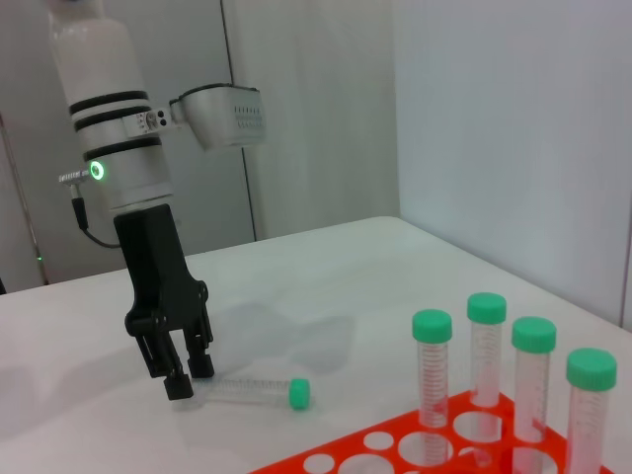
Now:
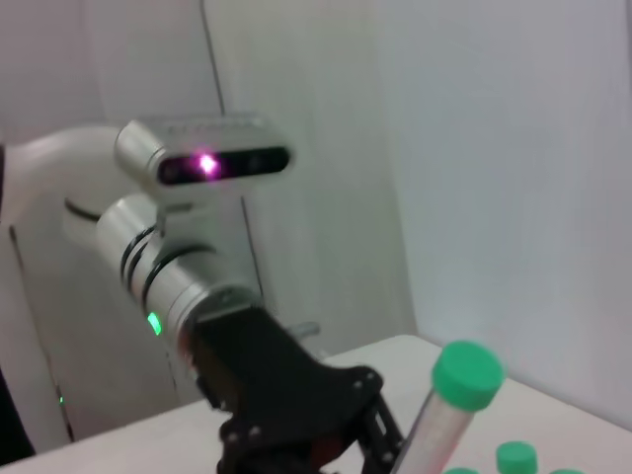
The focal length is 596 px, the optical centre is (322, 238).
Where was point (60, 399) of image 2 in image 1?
[39, 258]
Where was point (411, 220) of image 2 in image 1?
[406, 101]
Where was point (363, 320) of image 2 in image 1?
[346, 204]
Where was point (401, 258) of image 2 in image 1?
[391, 141]
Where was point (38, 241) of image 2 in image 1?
[17, 95]
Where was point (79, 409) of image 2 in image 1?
[57, 269]
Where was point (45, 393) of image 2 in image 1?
[24, 250]
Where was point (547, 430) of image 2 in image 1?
[513, 308]
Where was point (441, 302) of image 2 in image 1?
[426, 187]
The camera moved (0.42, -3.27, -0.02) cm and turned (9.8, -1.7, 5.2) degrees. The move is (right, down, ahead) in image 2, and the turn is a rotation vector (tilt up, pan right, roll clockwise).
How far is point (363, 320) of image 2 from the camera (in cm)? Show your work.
Match in image 1: (346, 204)
Lens distortion: small
Without the rotation = (346, 204) rotated by (-9.8, 1.7, -5.2) degrees = (365, 303)
Shift in y = 303 − 320 = -17 px
Pixels from centre = 303 − 238 = 65 px
Depth = (focal length × move down − pixels from centre × move ahead) / shift = (596 × (-3.27) − 65 × (-0.02)) / (-17) = (-1948.92 − (-1.3)) / (-17) = -1947.62 / (-17) = 114.6 cm
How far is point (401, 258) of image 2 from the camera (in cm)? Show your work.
Match in image 1: (391, 141)
Lens distortion: small
Without the rotation = (391, 141) rotated by (-9.8, 1.7, -5.2) degrees = (404, 237)
Shift in y = 237 − 258 = -21 px
Pixels from centre = 237 − 238 = -1 px
Depth = (focal length × move down − pixels from centre × move ahead) / shift = (596 × (-3.27) − (-1) × (-0.02)) / (-21) = (-1948.92 − 0.02) / (-21) = -1948.94 / (-21) = 92.8 cm
